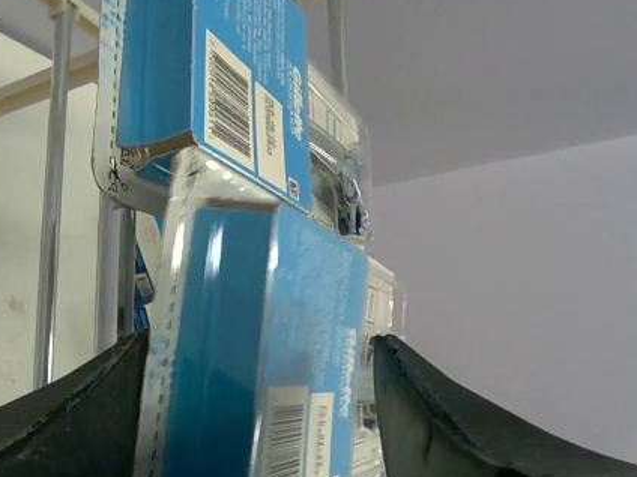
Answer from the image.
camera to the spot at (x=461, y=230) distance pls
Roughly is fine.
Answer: 106 cm
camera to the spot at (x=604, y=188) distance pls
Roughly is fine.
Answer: 97 cm
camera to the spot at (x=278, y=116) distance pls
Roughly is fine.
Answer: 20 cm
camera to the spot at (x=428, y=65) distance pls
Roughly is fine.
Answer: 69 cm
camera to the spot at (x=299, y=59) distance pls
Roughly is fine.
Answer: 22 cm
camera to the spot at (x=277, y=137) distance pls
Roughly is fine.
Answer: 19 cm
